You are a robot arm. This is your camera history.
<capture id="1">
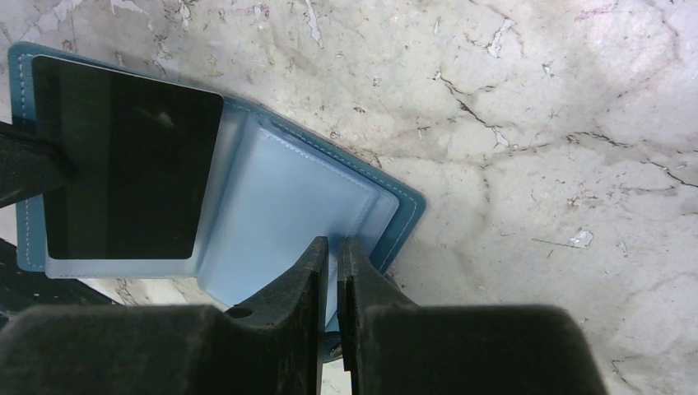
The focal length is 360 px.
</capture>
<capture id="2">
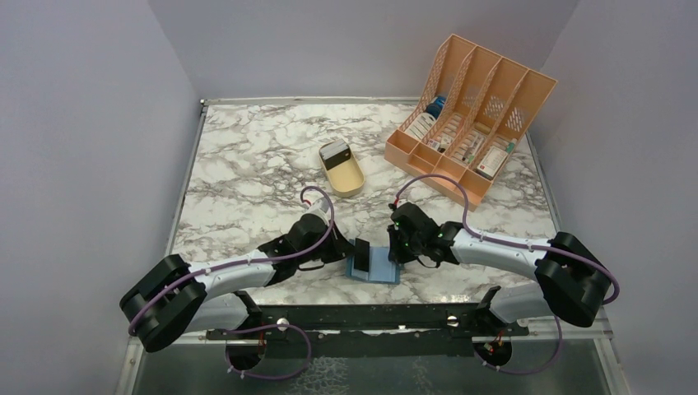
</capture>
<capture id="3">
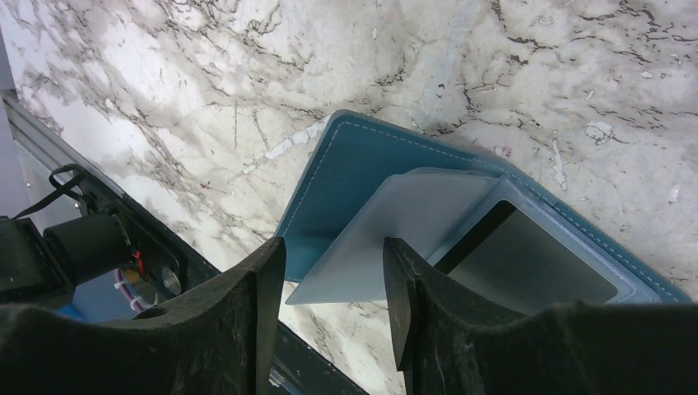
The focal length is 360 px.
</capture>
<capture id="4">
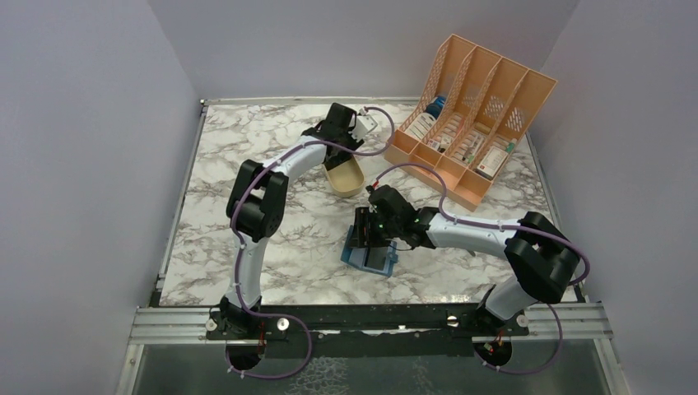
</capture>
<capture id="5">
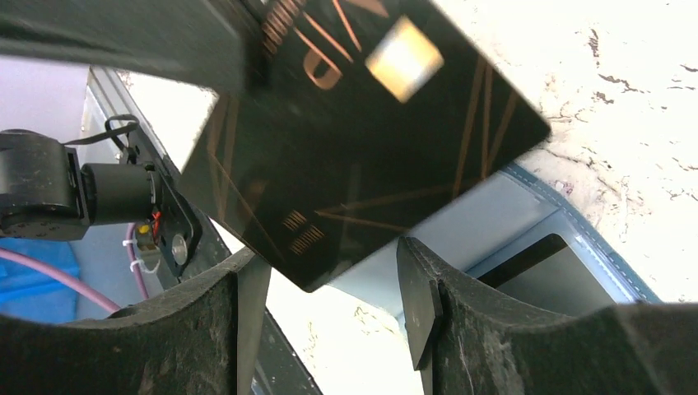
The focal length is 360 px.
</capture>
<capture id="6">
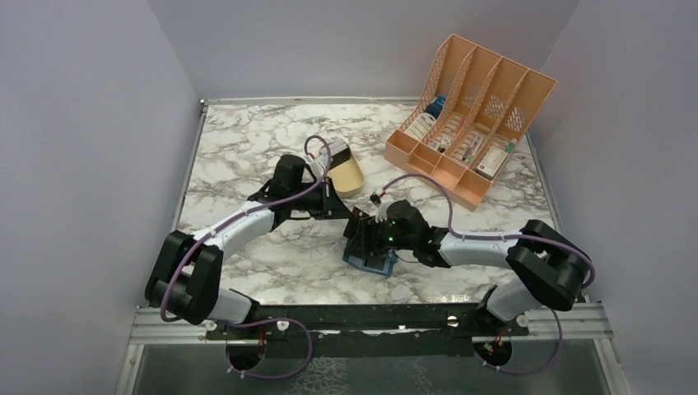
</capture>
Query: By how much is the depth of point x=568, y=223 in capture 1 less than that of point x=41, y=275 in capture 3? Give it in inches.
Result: 6.4 inches.
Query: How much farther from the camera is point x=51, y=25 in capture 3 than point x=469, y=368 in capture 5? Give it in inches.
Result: 10.6 inches.
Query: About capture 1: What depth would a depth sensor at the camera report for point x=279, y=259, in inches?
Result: 6.4 inches.
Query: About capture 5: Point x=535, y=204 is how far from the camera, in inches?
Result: 5.3 inches.
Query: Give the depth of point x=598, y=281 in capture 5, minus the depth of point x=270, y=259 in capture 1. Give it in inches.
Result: -1.5 inches.
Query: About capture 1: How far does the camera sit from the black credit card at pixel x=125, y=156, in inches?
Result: 5.1 inches.
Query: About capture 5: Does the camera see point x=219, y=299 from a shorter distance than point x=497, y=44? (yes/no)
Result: Yes.
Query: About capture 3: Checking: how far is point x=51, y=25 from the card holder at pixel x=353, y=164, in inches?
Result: 15.2 inches.
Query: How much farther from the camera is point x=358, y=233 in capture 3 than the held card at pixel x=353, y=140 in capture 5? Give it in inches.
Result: 2.6 inches.
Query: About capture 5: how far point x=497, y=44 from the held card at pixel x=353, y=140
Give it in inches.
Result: 4.6 inches.
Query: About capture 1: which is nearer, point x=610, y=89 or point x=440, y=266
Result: Point x=610, y=89.
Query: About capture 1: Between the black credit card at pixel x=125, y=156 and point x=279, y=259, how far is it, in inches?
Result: 2.9 inches.
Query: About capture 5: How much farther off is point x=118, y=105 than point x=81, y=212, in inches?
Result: 5.9 inches.
